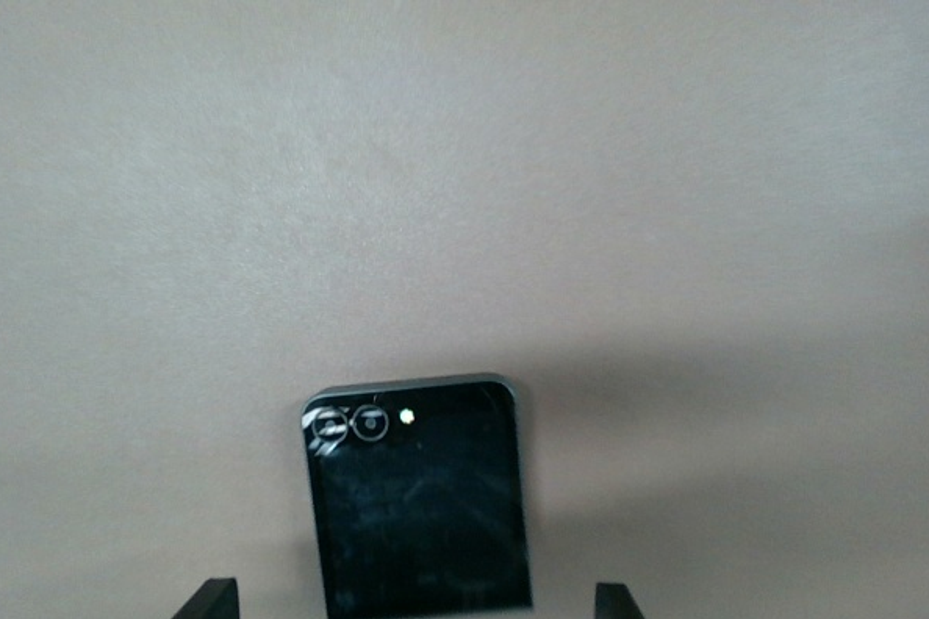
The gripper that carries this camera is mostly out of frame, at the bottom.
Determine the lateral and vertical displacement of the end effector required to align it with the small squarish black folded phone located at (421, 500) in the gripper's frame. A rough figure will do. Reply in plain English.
Slide 3mm left and 12mm up.
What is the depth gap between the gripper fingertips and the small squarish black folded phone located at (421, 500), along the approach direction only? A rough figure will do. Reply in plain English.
Looks like 45mm.
